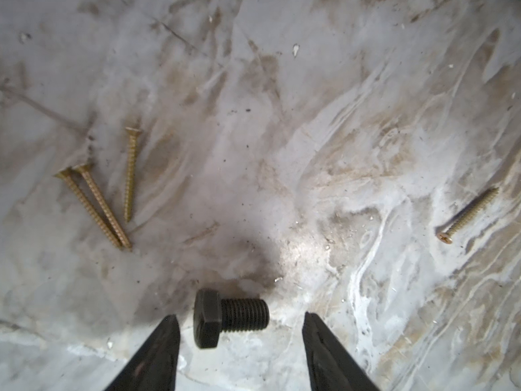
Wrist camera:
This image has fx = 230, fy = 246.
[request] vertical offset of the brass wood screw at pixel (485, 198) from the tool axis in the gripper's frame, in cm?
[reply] Up by 3.4 cm.
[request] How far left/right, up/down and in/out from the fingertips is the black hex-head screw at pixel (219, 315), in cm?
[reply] Left by 0.9 cm, up by 0.5 cm, forward by 0.3 cm.
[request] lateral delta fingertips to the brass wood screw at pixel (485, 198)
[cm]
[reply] Right by 13.2 cm.
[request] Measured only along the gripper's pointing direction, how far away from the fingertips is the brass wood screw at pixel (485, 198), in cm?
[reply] Roughly 4.6 cm.
